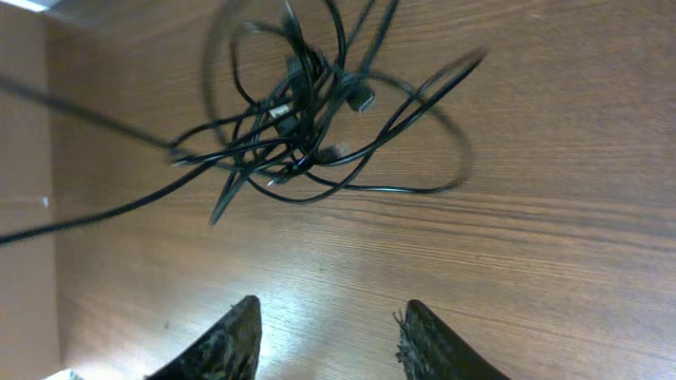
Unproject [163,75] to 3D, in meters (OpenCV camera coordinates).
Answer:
(-0.266, -0.176, 0.527)

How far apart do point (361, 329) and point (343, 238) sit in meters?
0.10

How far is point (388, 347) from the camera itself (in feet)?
1.10

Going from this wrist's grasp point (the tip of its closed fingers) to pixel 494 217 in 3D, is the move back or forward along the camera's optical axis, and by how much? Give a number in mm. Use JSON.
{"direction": "forward", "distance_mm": 184}

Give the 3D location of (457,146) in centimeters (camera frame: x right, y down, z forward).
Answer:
(10.5, -3.7, 29.3)

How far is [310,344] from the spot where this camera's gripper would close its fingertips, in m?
0.33

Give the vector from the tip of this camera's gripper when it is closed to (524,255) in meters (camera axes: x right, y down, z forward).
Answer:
(0.149, 0.018, 0.173)

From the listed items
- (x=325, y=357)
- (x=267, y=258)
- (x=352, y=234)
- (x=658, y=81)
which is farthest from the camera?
(x=267, y=258)

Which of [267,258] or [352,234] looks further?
[267,258]

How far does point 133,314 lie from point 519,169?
645 mm

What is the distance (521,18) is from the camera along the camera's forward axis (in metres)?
0.26

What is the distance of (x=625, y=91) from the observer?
0.23m

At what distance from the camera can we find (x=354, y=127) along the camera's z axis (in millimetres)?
347

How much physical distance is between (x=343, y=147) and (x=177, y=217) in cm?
30.8

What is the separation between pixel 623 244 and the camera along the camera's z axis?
0.23m

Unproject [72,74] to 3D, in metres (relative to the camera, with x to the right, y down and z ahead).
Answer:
(-0.547, -0.239, 0.707)

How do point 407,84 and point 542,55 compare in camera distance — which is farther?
point 407,84

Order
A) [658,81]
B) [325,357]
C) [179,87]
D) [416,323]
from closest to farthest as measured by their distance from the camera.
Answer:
[416,323] → [658,81] → [325,357] → [179,87]

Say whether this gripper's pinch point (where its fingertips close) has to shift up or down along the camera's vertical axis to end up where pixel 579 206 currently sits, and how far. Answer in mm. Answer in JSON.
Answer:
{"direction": "up", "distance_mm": 22}

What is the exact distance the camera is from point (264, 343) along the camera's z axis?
0.43 metres

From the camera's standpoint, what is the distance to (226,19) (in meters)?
0.45

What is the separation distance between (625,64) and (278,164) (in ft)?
1.03

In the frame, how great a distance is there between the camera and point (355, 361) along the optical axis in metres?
0.36

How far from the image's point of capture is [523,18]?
0.863 feet

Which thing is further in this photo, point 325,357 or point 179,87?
point 179,87

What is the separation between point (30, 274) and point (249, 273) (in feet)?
2.10

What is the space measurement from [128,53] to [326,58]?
422mm
